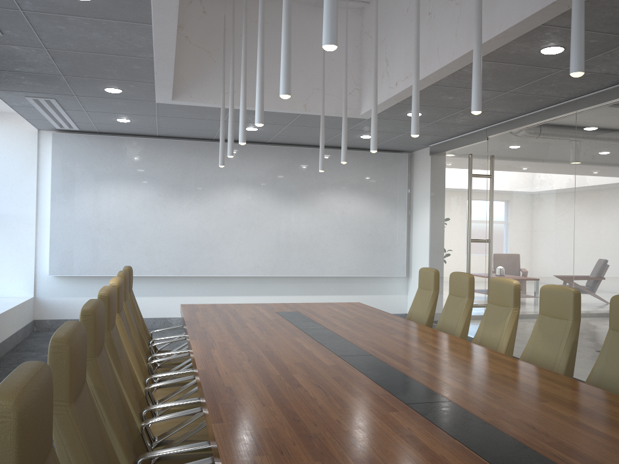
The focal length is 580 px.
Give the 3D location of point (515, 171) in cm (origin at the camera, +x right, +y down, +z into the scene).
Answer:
(294, -86, 829)

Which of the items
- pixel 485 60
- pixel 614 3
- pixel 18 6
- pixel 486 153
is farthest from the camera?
pixel 486 153

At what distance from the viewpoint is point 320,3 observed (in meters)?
7.82

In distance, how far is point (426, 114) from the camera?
8.19m

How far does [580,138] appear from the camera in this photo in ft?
22.9

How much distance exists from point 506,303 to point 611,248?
6.48ft

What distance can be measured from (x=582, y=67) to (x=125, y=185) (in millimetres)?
8753

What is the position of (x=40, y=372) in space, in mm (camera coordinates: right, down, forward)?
(-716, 374, 1566)

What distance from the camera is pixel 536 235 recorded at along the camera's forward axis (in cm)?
778

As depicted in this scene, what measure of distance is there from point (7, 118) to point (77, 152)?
4.22 feet

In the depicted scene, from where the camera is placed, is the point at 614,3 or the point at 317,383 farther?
the point at 614,3

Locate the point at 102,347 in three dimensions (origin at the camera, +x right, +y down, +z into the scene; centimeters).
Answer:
(-109, 61, 310)

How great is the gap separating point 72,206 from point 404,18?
6.53 metres

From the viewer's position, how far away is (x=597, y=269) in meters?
6.67

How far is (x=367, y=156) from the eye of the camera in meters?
11.5

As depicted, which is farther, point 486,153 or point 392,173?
point 392,173

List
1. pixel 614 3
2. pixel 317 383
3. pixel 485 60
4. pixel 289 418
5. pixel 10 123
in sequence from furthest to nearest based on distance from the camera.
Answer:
pixel 10 123
pixel 485 60
pixel 614 3
pixel 317 383
pixel 289 418

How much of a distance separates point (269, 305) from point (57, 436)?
5.08 m

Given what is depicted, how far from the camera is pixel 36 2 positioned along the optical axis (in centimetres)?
447

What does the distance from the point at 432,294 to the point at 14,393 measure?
19.2ft

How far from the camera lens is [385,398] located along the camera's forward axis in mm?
3156

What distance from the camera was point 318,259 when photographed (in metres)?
11.2

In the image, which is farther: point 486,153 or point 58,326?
point 58,326
